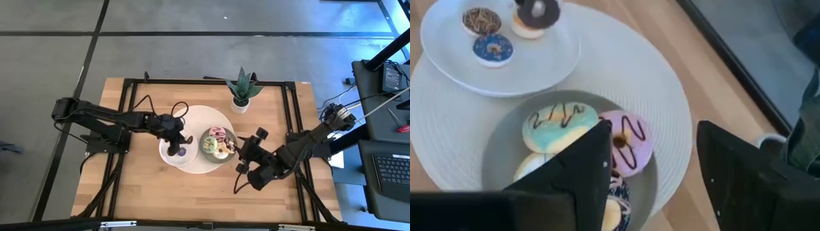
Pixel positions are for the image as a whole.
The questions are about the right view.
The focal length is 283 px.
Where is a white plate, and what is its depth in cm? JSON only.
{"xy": [461, 65], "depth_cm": 34.2}
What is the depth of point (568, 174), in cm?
6.3
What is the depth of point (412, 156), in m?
0.276
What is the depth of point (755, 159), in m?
0.070
